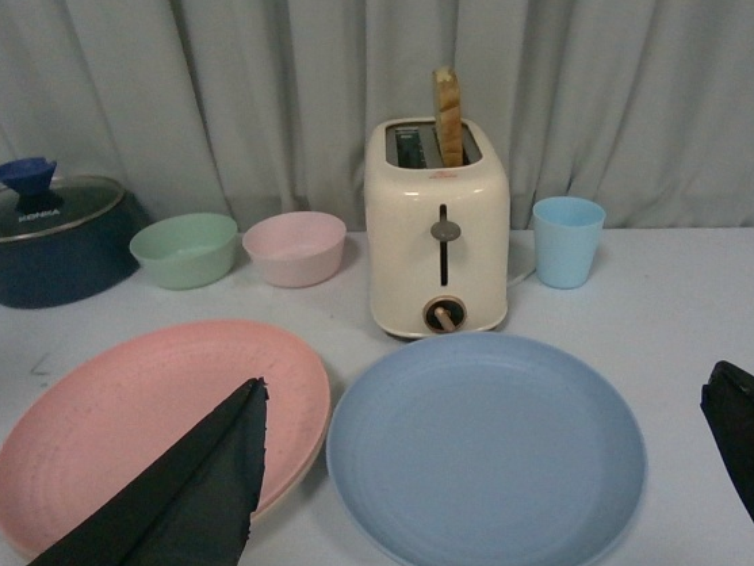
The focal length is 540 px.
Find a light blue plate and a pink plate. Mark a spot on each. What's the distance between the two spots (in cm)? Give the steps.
Light blue plate: pixel (488, 456), depth ≈ 39.7 cm
Pink plate: pixel (102, 424), depth ≈ 42.6 cm
Gap across the image ≈ 30.4 cm
Depth gap = 42.6 - 39.7 = 2.9 cm
Total distance = √(gap across the image² + depth gap²) = √(30.4² + 2.9²) = 30.5 cm
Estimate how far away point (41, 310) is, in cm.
59.6
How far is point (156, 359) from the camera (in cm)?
48.2
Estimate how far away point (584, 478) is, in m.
0.38
